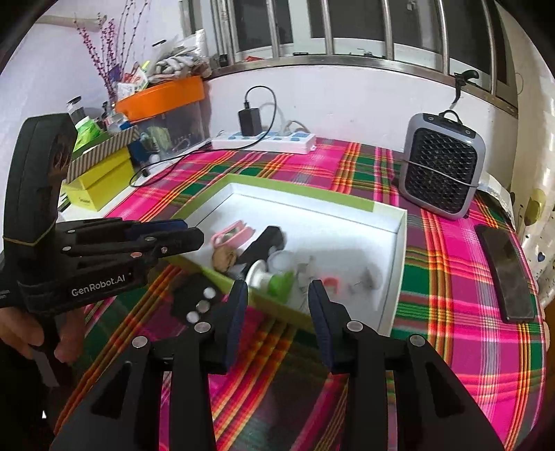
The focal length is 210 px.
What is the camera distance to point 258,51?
0.481m

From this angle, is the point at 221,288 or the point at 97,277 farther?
the point at 221,288

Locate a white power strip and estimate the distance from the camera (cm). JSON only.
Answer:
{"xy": [268, 141], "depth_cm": 43.7}

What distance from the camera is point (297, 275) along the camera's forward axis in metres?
0.187

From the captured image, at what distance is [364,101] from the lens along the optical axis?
1.286 ft

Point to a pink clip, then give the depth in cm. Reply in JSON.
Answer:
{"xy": [231, 234], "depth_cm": 23.4}

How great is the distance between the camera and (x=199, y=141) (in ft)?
1.941

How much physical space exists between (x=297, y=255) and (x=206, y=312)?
10.5 centimetres

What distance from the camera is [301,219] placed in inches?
10.11

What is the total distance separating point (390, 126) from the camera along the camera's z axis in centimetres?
40.0

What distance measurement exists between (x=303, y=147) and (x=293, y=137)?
0.045 metres

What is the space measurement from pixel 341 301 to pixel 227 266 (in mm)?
105

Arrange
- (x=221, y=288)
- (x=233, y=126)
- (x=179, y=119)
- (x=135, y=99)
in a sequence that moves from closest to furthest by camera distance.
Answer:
(x=221, y=288) < (x=135, y=99) < (x=179, y=119) < (x=233, y=126)

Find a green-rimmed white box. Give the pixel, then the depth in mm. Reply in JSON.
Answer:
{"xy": [392, 239], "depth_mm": 215}

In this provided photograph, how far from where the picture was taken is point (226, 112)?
1.828 ft

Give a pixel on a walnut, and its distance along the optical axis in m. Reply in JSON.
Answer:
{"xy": [224, 259], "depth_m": 0.187}

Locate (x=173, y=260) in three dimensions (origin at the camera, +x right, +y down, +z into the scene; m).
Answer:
(-0.110, 0.029, 0.209)

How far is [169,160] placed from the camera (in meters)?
0.510

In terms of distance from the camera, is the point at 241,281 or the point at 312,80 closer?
the point at 241,281

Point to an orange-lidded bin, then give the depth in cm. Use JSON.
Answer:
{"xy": [163, 104], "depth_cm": 40.6}

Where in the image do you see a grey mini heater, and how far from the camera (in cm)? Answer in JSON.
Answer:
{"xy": [441, 163], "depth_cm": 20.0}

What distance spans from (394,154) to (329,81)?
228 mm

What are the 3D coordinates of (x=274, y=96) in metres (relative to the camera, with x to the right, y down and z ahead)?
(-0.003, -0.356, 0.476)
